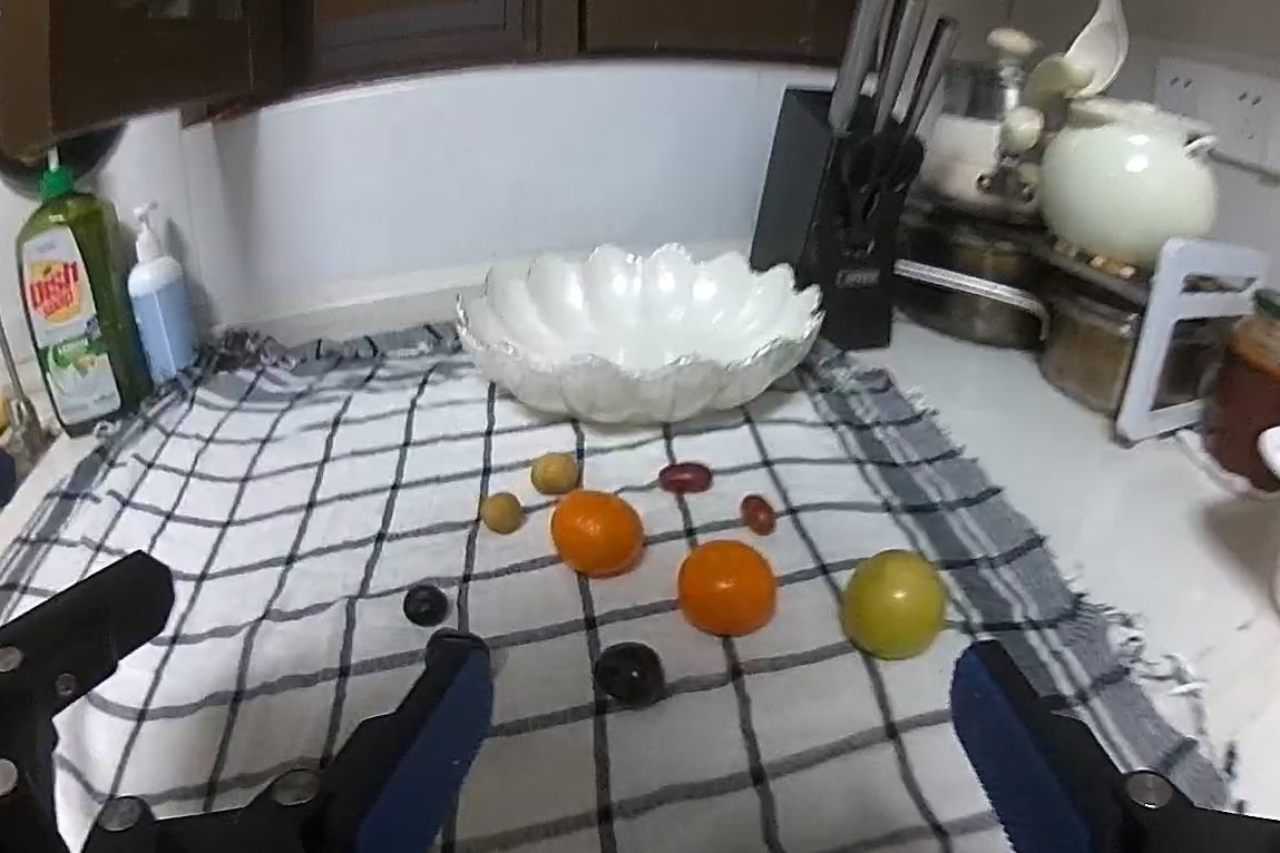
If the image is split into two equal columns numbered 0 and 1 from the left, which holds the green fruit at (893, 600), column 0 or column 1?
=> Column 1
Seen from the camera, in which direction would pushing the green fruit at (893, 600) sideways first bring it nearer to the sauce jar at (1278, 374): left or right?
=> Right
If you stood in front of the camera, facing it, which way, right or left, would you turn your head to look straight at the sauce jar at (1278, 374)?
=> Left
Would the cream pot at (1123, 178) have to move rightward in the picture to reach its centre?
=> No
